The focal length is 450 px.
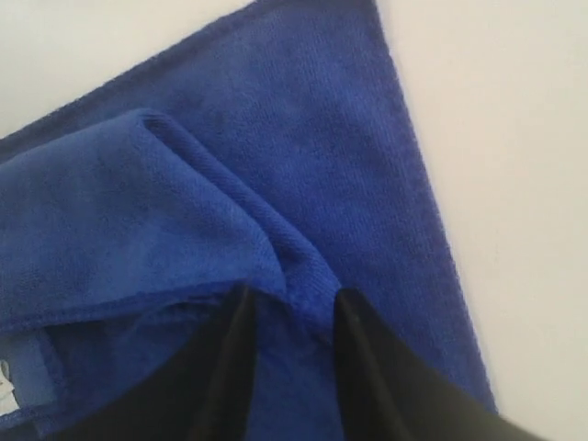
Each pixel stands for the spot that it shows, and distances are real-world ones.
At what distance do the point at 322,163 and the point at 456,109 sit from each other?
0.136 ft

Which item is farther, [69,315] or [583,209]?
[69,315]

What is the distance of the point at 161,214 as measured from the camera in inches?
5.99

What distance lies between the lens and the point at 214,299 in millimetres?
142

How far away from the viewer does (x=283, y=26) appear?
14.2 centimetres

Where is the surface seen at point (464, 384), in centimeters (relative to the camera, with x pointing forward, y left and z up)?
(13.3, -5.0, -5.3)

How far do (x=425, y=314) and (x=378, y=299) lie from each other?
1.4 cm

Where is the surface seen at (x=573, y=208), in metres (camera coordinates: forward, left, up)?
(0.122, -0.075, -0.002)

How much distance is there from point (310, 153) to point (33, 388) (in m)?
0.14

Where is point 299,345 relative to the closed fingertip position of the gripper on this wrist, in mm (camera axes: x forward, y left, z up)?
(19, -3, -13)

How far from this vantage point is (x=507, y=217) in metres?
0.13

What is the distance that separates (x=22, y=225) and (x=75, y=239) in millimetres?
26

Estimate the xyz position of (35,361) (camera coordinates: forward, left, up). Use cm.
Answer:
(17.9, 10.1, -6.3)

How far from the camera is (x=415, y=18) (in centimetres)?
13.1

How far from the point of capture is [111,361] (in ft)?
0.58

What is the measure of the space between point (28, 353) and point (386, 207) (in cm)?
15.1

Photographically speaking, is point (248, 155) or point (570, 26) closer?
point (570, 26)

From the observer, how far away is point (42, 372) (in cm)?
17.8

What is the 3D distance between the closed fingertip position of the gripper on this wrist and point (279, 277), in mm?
16

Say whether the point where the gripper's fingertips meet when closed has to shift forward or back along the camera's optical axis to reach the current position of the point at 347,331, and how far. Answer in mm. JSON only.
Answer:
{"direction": "back", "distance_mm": 25}

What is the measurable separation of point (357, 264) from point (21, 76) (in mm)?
160

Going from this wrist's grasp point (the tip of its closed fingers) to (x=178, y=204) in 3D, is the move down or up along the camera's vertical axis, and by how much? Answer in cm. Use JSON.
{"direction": "up", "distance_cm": 3.1}

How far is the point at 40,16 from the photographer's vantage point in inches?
7.24

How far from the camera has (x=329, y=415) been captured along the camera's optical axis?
143 millimetres
